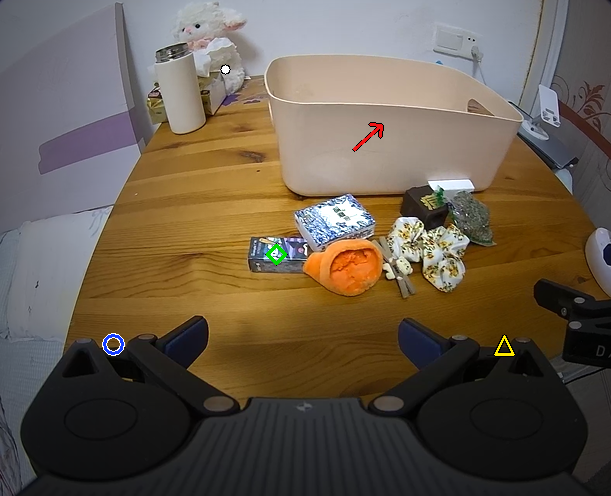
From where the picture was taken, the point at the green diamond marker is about 234 mm away.
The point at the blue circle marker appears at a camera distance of 200 mm.
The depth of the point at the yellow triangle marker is 196 mm.
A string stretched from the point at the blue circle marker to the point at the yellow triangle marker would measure 336 mm.
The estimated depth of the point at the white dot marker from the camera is 494 mm.
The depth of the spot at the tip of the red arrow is 230 mm.
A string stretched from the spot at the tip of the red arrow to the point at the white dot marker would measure 435 mm.
